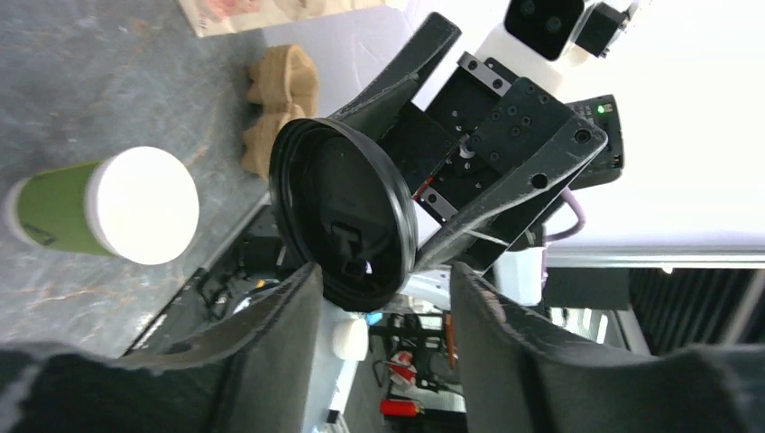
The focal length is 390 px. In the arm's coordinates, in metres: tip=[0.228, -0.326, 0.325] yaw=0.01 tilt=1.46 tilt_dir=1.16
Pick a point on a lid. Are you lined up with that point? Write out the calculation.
Lid: pixel (344, 205)
Where the gripper would land, going straight down: (383, 266)
Gap right in the picture ≈ 0.022 m (as if seen from straight overhead; perspective puts the point's pixel left of the landing spot)
Gap up in the picture ≈ 0.034 m
Picture right, in the arm's axes = (cos(yaw), sin(yaw)) = (cos(0.01), sin(0.01)) = (1.000, 0.010)
Picture up, in the arm's axes = (-sin(yaw), cos(yaw)) = (-0.010, 1.000)
Move = gap right × picture right + gap up × picture up = 0.022 × (1.000, 0.010) + 0.034 × (-0.010, 1.000) = (0.022, 0.034) m
Goal = tip + move = (0.228, -0.326) + (0.022, 0.034) = (0.250, -0.292) m
Distance to move = √(0.022² + 0.034²) = 0.040 m
Lined up (within 0.02 m)? 0.040 ≥ 0.02, so no
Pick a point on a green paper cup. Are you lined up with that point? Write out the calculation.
Green paper cup: pixel (113, 207)
Where the gripper would land, going straight down: (383, 266)
Gap right in the picture ≈ 0.052 m (as if seen from straight overhead; perspective puts the point's pixel left of the landing spot)
Gap up in the picture ≈ 0.055 m
Picture right, in the arm's axes = (cos(yaw), sin(yaw)) = (cos(0.01), sin(0.01)) = (1.000, 0.010)
Picture up, in the arm's axes = (-sin(yaw), cos(yaw)) = (-0.010, 1.000)
Move = gap right × picture right + gap up × picture up = 0.052 × (1.000, 0.010) + 0.055 × (-0.010, 1.000) = (0.051, 0.056) m
Goal = tip + move = (0.228, -0.326) + (0.051, 0.056) = (0.279, -0.270) m
Distance to move = √(0.051² + 0.056²) = 0.076 m
Lined up (within 0.02 m)? 0.076 ≥ 0.02, so no
